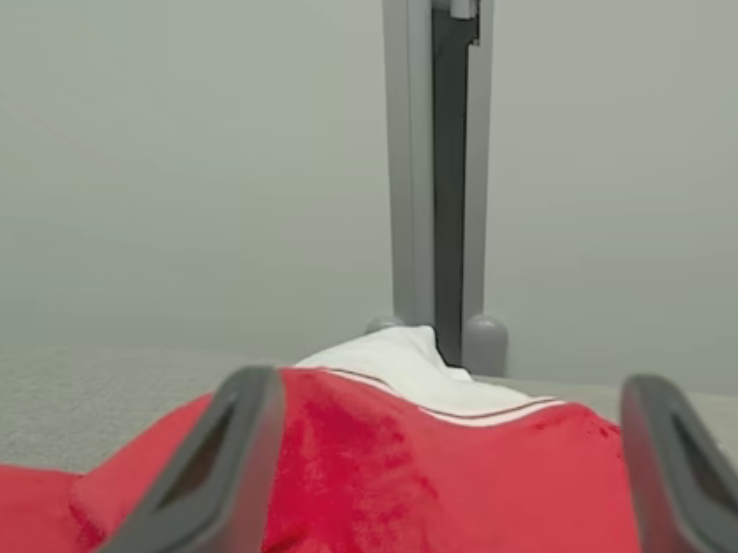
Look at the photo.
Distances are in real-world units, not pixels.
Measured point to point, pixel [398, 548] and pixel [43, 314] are 654 mm apart.
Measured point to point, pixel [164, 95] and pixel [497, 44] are 267 mm apart.
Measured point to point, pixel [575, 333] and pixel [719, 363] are 125 mm apart.
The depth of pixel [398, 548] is 243 mm.
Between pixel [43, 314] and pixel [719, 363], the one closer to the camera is pixel [719, 363].
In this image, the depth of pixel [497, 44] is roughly 679 mm.
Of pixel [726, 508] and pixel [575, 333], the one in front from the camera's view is pixel [726, 508].
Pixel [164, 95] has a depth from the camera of 739 mm.
